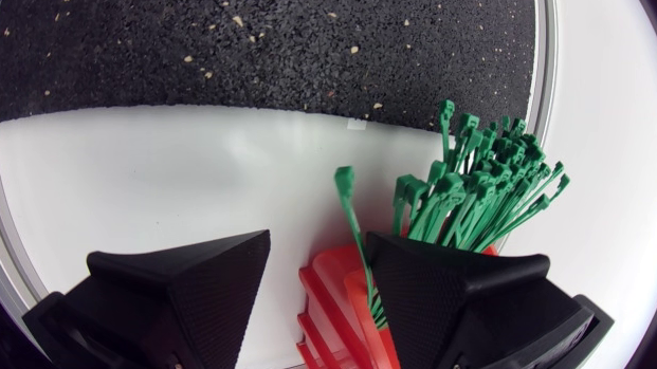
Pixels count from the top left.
Input: Could you estimate how much farther the spot at (403, 272) is from the camera than the spot at (169, 263)?
Output: 2.7 cm
Input: From the camera, how far is the spot at (188, 120)?
Output: 10.5 cm
Input: The spot at (438, 241) — depth?
Output: 11.7 cm
Input: How far away from the viewer does the spot at (427, 117) sit?
Output: 16.6 cm
